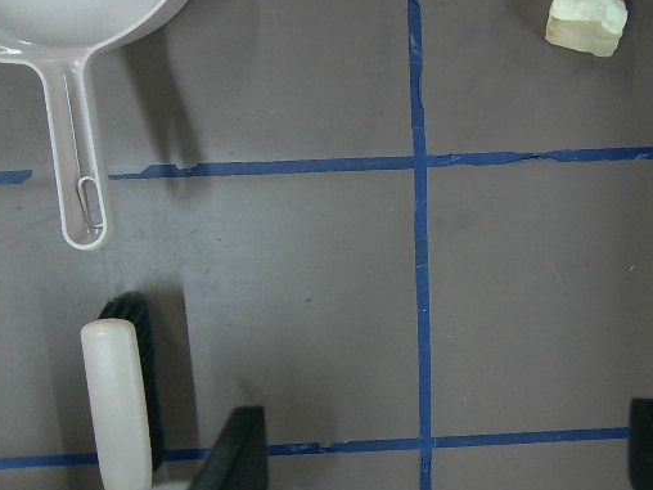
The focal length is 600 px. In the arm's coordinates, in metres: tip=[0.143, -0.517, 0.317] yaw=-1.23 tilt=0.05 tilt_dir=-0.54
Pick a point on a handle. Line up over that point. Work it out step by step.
Handle: pixel (66, 79)
Where the gripper would land: (400, 240)
Gap right in the picture: about -0.222 m
Gap up in the picture: about 0.125 m
Picture right, in the arm's axes = (cos(yaw), sin(yaw)) = (cos(-1.23), sin(-1.23)) = (0.334, -0.942)
Picture up, in the arm's axes = (-sin(yaw), cos(yaw)) = (0.942, 0.334)
Move = gap right * picture right + gap up * picture up = -0.222 * (0.334, -0.942) + 0.125 * (0.942, 0.334) = (0.044, 0.251) m
New position = tip + move = (0.143, -0.517) + (0.044, 0.251) = (0.187, -0.266) m
Length of the move = sqrt(0.044^2 + 0.251^2) = 0.255 m
Lined up before moving (within 0.02 m)? 0.255 >= 0.02, so no
